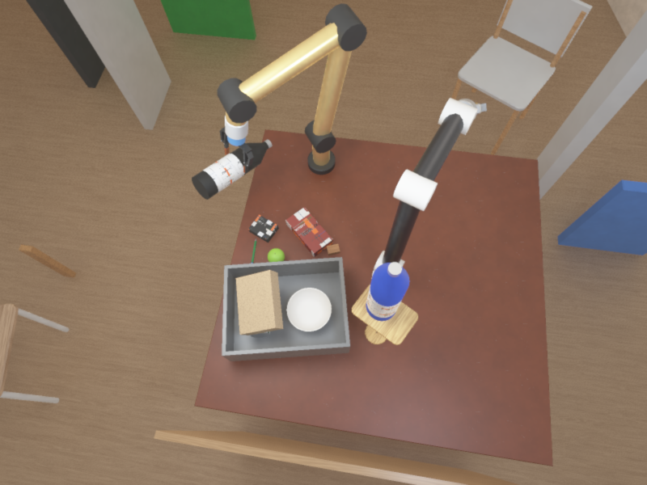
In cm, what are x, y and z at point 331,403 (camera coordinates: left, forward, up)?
(-2.5, 139.7, -52.0)

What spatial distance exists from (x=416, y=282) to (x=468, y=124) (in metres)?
0.626

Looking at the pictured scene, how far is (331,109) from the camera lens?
144.8cm

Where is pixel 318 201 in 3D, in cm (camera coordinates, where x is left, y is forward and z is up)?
(2.1, 169.6, 16.0)

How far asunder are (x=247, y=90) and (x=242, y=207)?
1.585 metres

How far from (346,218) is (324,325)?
421 mm

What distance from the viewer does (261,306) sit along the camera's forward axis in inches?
54.35

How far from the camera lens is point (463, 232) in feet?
5.341

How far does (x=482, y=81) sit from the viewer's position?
2.527m

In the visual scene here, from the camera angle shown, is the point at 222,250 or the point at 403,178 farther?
the point at 222,250

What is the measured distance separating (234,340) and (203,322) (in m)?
1.057

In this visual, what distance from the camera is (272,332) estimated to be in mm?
1491

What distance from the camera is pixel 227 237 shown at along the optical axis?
267.2 centimetres

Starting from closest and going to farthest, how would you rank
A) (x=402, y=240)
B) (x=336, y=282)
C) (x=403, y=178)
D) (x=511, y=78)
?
(x=403, y=178), (x=402, y=240), (x=336, y=282), (x=511, y=78)

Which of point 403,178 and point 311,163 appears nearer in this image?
point 403,178

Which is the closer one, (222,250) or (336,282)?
(336,282)

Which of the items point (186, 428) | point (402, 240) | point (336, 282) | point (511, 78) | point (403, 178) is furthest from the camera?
point (511, 78)

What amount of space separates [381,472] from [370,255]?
2.405 feet

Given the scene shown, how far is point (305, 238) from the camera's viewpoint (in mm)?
1593

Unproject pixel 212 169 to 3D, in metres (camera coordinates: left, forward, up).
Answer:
(0.367, 1.431, 0.241)

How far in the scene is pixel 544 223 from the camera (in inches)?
104.63

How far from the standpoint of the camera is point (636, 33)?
5.091 ft

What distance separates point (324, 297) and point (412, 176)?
641 millimetres
